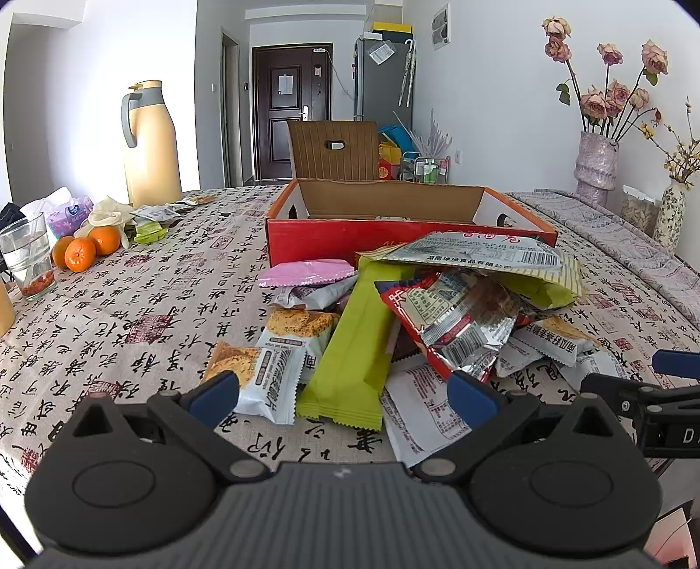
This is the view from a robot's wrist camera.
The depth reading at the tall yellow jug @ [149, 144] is 0.57 metres.
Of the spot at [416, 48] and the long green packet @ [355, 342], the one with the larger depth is the spot at [416, 48].
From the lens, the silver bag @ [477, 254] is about 0.23 metres away.
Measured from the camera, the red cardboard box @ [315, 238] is 0.32 metres away.
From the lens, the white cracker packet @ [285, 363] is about 0.20 metres away.
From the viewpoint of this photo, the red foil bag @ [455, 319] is 0.20 metres away.
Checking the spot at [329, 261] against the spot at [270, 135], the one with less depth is the spot at [329, 261].
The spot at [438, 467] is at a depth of 0.06 metres.
